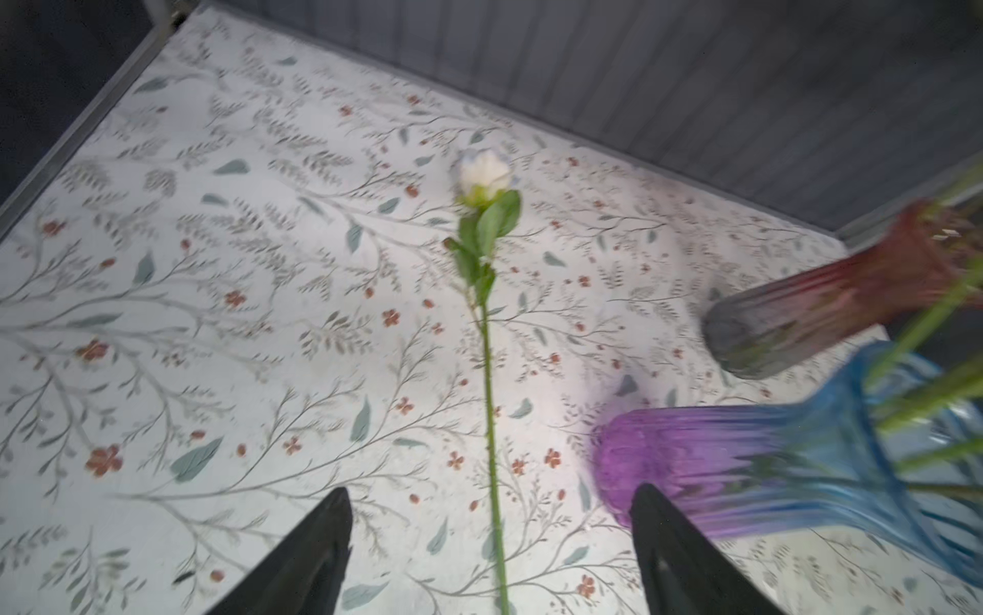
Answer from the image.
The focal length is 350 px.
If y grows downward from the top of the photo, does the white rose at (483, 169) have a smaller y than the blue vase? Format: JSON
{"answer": "yes"}
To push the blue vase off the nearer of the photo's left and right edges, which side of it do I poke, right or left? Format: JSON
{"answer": "left"}
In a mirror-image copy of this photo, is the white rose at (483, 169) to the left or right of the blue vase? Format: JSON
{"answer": "right"}
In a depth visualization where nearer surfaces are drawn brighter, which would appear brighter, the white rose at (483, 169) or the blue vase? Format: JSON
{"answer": "the blue vase"}
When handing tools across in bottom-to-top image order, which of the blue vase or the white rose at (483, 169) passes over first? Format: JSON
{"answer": "the blue vase"}
